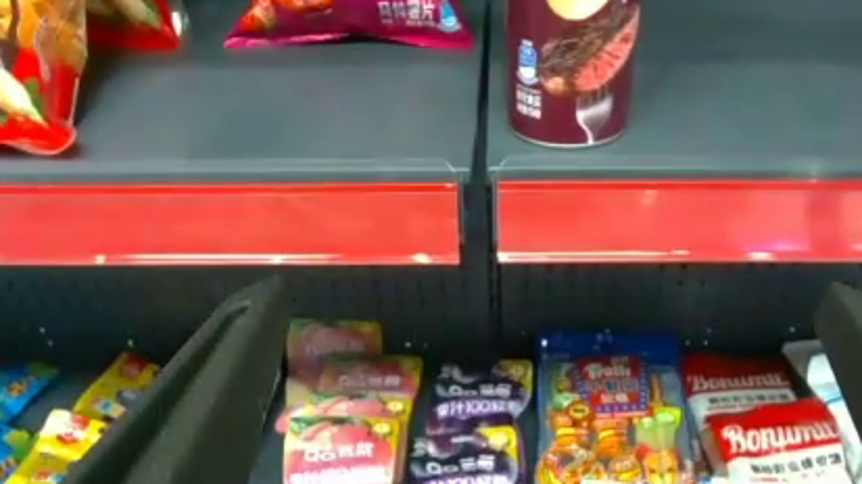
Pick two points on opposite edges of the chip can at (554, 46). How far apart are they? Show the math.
Physical span ≈ 6.2 cm
Edges: (508, 46), (633, 46)
Span in pixels = 633 - 508 = 125 px
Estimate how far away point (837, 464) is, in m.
0.656
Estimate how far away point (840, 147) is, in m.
0.338
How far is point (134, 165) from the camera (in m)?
0.338
